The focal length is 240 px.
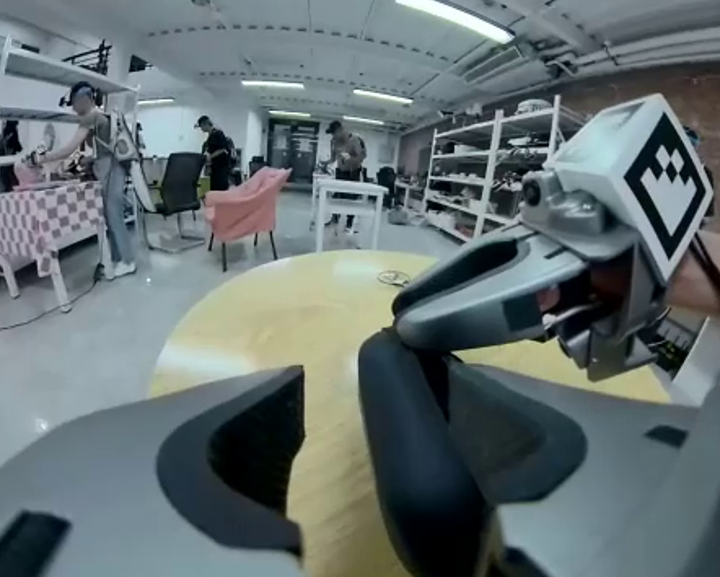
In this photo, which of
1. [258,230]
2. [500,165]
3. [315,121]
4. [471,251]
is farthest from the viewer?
[315,121]

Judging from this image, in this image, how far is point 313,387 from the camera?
7.93 inches

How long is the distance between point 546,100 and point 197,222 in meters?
5.408

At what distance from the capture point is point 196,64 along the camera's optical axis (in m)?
3.128

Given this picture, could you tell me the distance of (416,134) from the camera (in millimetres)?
4823

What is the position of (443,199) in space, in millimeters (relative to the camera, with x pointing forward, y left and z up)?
(4023, -1492, 1563)

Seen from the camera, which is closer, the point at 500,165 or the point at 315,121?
the point at 500,165

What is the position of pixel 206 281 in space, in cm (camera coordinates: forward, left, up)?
(181.0, 121.5, 2.8)

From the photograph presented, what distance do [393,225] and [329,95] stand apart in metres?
3.387

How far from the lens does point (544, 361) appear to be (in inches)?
9.63

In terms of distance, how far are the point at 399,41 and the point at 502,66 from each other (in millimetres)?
1482

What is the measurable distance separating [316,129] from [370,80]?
5.639ft

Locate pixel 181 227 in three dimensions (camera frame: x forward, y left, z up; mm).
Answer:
(2606, 2177, 668)

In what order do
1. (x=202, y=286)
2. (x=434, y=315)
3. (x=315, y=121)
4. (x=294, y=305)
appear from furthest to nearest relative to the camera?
(x=315, y=121) > (x=202, y=286) > (x=294, y=305) > (x=434, y=315)

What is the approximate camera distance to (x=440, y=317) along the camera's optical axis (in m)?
0.126

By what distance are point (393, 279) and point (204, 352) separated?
28.6cm

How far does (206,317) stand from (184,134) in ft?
22.456

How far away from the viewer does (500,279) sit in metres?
0.116

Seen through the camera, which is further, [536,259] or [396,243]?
[396,243]

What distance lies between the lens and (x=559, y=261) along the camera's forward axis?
0.098m

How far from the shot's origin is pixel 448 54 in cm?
247.3

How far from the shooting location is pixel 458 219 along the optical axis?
3876 mm

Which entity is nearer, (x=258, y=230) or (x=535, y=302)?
(x=535, y=302)
